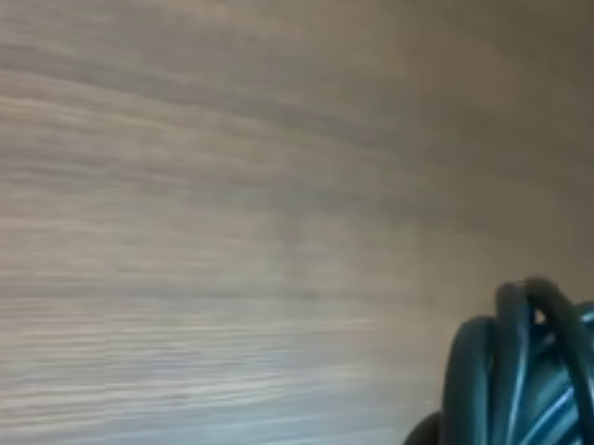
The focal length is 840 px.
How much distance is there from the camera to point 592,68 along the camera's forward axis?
748 millimetres

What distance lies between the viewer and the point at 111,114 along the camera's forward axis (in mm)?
408

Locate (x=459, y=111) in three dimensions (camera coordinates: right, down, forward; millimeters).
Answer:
(115, -78, 588)

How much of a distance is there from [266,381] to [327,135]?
0.516 feet

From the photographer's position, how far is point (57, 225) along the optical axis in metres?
0.373

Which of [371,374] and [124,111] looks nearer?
[124,111]

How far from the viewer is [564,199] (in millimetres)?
643

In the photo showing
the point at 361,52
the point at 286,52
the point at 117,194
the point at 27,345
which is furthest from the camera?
the point at 361,52

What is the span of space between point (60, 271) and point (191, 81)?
0.129 metres

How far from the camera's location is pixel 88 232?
1.246 ft

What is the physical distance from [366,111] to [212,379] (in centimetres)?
21.0

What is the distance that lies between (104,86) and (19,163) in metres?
0.060

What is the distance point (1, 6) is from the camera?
0.392 meters

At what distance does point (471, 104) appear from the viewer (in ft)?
1.971

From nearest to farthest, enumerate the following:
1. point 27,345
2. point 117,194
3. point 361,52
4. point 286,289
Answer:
point 27,345, point 117,194, point 286,289, point 361,52

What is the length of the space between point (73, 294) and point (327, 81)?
215mm

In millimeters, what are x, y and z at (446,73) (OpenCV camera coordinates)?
(107, -105, 593)

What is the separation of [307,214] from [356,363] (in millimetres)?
86

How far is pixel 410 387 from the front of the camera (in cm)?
47.1

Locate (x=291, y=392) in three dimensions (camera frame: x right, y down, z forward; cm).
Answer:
(-0.2, 8.5, 41.8)

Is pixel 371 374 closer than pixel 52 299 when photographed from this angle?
No

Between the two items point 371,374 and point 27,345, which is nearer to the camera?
point 27,345

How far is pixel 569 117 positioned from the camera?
0.690 metres
